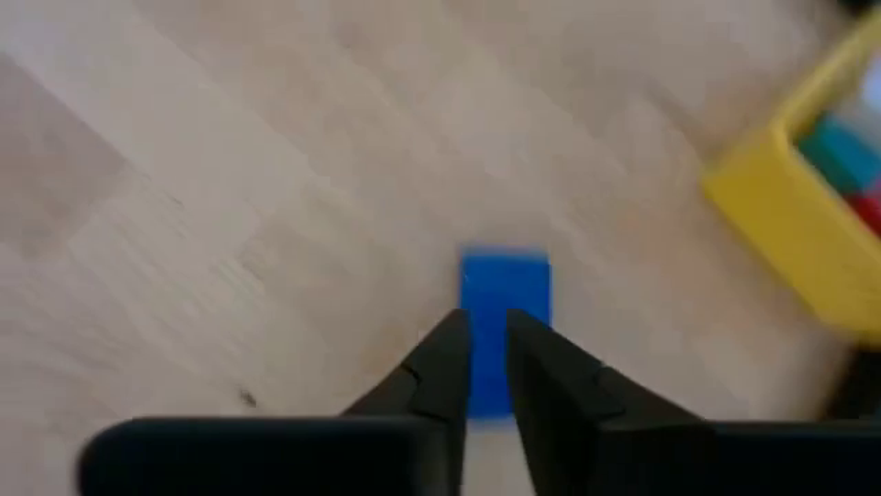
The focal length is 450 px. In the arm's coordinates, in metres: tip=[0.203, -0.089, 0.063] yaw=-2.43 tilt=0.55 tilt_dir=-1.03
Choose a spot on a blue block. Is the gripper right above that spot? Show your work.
Blue block: at (505, 274)
Where the gripper would land: (450, 332)
Gap right in the image: about 0.020 m
Gap up in the image: about 0.021 m
Image right, in the arm's axes = (cos(yaw), sin(yaw)) = (cos(-2.43), sin(-2.43)) = (-0.757, -0.653)
Image up, in the arm's axes = (-sin(yaw), cos(yaw)) = (0.653, -0.757)
Move = gap right * image right + gap up * image up = 0.020 * (-0.757, -0.653) + 0.021 * (0.653, -0.757) = (-0.001, -0.029) m
New position = tip + move = (0.203, -0.089) + (-0.001, -0.029) = (0.202, -0.118) m
Distance to move = sqrt((-0.001)^2 + (-0.029)^2) = 0.029 m
Lined up (within 0.02 m)? 0.029 >= 0.02, so no
